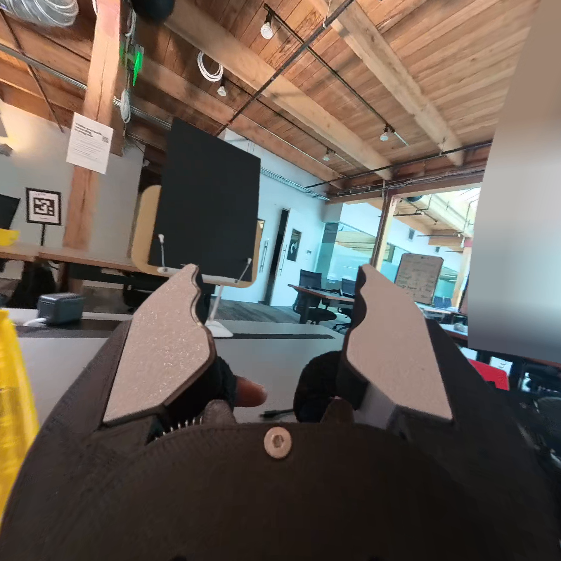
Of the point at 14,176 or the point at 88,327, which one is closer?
the point at 88,327

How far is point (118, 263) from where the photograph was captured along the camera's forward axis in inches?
63.46

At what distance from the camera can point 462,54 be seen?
95.06 inches

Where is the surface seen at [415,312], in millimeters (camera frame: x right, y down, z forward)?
(51, 12, 89)

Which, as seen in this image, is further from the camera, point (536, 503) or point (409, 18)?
point (409, 18)

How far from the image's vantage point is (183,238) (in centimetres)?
63.2

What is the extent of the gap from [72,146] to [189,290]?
295.0 centimetres

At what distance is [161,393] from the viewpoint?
0.063 m

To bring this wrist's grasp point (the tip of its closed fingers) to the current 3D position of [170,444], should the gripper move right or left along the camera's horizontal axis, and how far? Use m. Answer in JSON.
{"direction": "left", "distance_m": 0.022}

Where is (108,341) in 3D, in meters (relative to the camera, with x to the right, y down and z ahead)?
(-0.057, 0.020, 0.078)

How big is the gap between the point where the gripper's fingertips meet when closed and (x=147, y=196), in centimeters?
60.1

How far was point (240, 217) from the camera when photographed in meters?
0.736

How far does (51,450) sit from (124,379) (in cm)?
1.8

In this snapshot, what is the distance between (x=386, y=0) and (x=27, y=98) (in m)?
6.441

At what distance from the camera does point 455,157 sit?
370.9cm

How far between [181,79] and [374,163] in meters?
3.493

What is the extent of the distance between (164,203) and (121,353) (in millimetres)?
641

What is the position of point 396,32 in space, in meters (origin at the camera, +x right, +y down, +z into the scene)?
(1.156, -2.467, 2.342)

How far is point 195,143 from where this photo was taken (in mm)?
690

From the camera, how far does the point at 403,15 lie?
2186mm

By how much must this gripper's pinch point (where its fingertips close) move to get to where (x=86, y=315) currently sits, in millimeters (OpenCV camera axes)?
(-502, 100, 468)

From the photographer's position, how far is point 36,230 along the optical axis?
170.06 inches

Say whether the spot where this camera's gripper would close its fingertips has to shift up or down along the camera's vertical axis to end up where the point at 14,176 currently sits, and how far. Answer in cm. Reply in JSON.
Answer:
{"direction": "up", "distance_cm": 206.1}

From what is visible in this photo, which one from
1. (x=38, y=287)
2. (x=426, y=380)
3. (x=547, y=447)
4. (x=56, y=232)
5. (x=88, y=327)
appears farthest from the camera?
(x=56, y=232)

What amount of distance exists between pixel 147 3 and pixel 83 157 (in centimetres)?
141.2

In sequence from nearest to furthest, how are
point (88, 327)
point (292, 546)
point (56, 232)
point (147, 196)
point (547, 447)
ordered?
point (292, 546) → point (547, 447) → point (88, 327) → point (147, 196) → point (56, 232)

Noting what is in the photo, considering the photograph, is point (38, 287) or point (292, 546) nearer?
point (292, 546)
